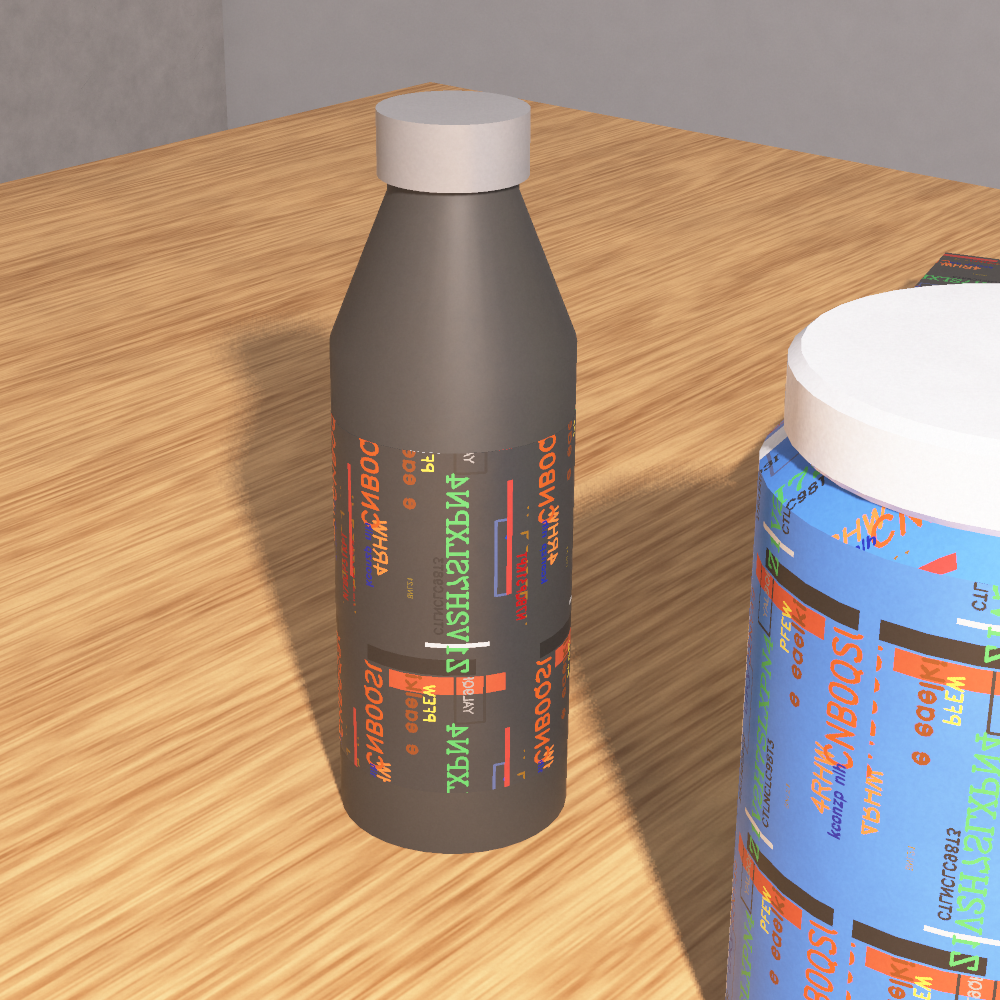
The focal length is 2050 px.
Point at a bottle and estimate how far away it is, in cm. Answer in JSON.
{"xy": [453, 490], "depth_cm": 40.2}
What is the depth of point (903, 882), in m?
0.32
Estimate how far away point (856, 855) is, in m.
0.32
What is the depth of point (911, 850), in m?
0.32
